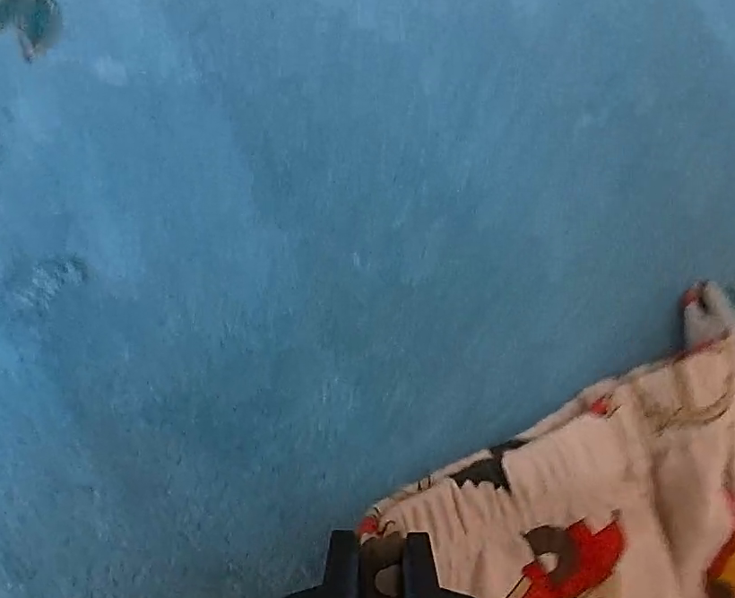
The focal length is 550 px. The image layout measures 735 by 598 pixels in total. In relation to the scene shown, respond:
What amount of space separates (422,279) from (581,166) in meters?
0.090

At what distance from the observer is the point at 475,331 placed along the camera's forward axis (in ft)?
0.587

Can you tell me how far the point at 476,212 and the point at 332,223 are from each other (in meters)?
0.051

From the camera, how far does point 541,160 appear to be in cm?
20.3

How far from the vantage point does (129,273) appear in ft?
0.484

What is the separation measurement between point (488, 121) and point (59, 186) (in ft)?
0.489

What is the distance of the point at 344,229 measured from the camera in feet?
0.561

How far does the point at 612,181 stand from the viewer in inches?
8.39

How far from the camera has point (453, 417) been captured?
170 millimetres

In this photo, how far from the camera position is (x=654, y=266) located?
0.211m

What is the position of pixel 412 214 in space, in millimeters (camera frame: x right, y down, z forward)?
(15, -28, 179)

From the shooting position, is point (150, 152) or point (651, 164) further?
point (651, 164)

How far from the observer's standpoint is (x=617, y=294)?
0.202 metres

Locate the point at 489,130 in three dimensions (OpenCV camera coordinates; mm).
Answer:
(45, -64, 197)

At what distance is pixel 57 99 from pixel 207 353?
0.098 meters

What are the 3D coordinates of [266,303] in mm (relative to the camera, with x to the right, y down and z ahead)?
(-29, 1, 159)

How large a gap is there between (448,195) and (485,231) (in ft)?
0.058

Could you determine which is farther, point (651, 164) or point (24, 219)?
point (651, 164)

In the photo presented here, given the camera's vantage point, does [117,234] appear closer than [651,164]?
Yes

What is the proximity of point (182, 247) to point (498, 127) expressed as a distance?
122 millimetres

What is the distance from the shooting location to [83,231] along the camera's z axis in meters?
0.145
